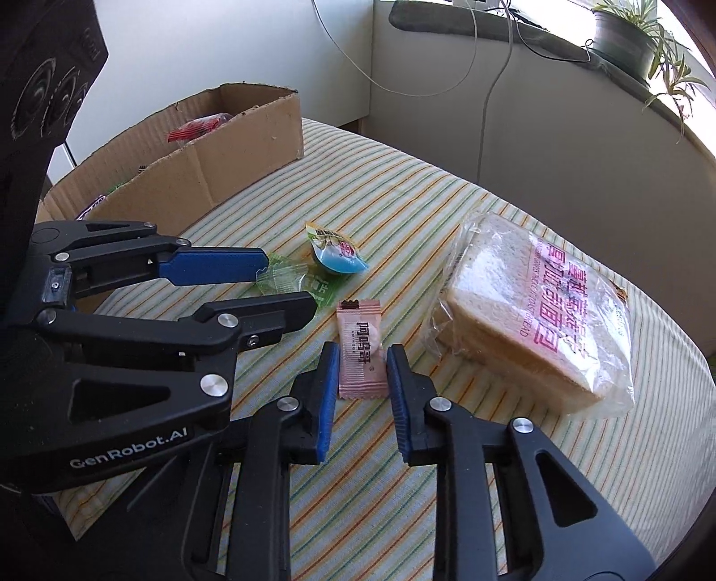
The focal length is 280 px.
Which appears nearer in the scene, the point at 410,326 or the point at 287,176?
the point at 410,326

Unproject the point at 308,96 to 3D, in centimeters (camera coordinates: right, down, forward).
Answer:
(-10.2, -36.8, 44.9)

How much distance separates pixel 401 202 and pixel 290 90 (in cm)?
13.9

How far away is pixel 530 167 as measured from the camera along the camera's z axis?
426 millimetres

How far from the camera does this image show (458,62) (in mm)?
380

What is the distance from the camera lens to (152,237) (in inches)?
3.87

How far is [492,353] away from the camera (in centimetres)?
10.2

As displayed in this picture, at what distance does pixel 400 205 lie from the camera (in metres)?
0.190

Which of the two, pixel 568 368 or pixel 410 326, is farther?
pixel 410 326

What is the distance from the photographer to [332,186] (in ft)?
0.661

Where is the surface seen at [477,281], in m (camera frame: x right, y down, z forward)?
(0.049, 0.000, 0.109)

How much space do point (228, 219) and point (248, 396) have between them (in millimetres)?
128

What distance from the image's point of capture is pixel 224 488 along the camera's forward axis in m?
0.054

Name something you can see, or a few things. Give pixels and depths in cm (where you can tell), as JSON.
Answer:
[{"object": "pink wrapped wafer", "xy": [361, 354], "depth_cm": 12.6}, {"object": "potted plant", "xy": [627, 36]}]

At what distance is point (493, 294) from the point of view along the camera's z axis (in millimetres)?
105

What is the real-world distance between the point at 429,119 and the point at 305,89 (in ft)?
0.883

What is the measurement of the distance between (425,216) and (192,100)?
0.998ft
